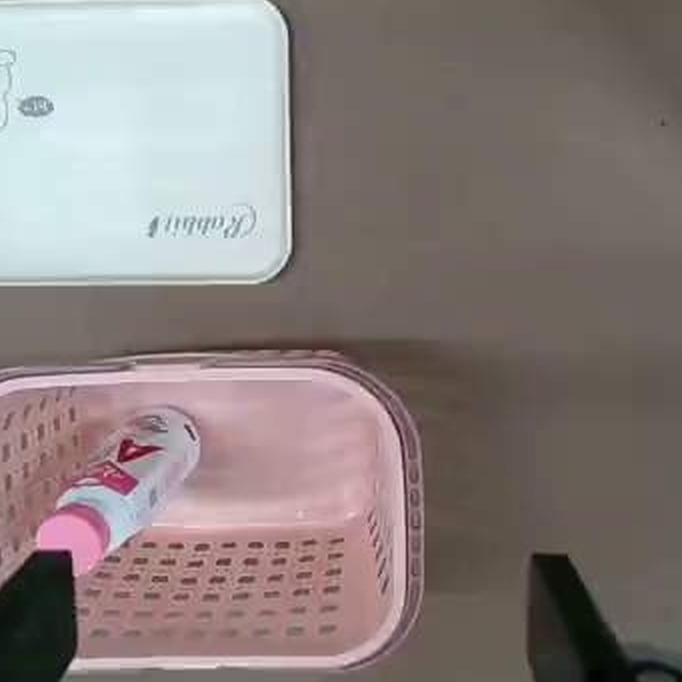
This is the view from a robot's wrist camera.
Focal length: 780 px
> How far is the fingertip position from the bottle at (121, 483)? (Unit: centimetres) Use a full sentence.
The Euclidean distance from the gripper fingertips to the bottle at (121, 483) is 36.8 centimetres.
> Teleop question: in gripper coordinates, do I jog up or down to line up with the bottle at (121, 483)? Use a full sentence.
In the end effector's frame, the vertical direction toward the bottle at (121, 483) is down.
